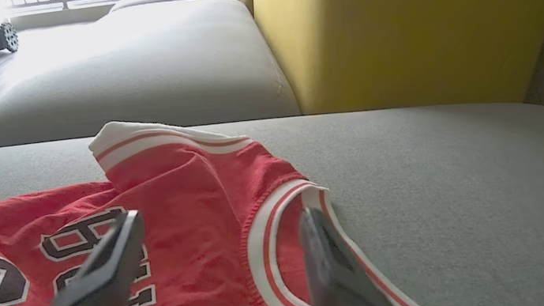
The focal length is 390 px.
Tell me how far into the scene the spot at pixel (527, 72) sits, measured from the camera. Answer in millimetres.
It's roughly 571 millimetres from the lens.

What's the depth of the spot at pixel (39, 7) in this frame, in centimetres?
325.7 centimetres from the camera.

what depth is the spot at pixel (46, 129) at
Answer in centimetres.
The camera is 58.6 centimetres from the spot at pixel (46, 129).

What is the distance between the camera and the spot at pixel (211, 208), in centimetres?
Maybe 24.4 centimetres.

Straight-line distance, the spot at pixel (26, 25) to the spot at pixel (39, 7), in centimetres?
It's about 22.0 centimetres.

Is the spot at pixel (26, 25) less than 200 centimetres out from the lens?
no

